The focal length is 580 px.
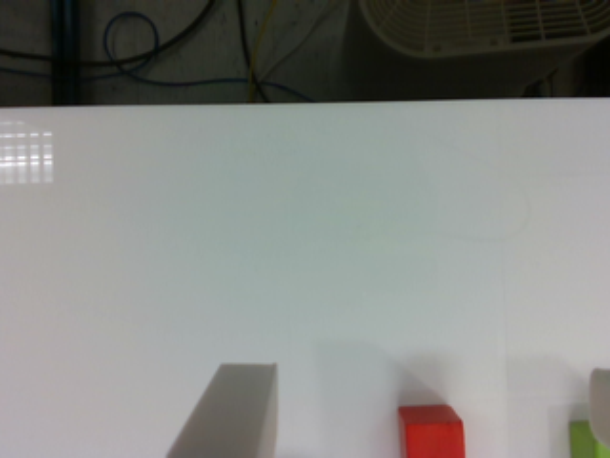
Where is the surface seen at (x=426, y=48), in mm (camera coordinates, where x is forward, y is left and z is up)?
(821, -167, 250)

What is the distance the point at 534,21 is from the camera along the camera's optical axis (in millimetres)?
820

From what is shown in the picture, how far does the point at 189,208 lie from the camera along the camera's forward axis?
0.311m

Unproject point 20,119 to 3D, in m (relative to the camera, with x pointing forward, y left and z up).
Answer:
(0.310, 0.150, 0.057)

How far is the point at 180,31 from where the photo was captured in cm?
124.9

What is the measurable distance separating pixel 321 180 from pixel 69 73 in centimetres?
109.4

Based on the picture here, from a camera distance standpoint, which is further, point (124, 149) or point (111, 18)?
point (111, 18)

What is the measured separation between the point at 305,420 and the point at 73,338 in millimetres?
131

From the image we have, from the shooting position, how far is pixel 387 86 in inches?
38.79

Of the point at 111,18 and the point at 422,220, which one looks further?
the point at 111,18

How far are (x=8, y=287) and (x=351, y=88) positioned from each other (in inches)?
36.84

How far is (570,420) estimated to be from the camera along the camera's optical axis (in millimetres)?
314

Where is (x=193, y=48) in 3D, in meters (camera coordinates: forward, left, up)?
(1.253, 0.241, 0.382)

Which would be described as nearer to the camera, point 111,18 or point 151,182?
point 151,182

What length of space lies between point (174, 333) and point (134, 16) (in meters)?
1.101

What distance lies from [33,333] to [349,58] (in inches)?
32.47

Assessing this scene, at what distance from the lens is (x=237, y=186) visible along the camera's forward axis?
0.311 m

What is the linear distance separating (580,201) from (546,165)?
2.6cm

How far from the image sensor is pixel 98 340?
12.30 inches

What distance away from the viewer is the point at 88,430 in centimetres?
31.4

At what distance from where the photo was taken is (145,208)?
311 millimetres
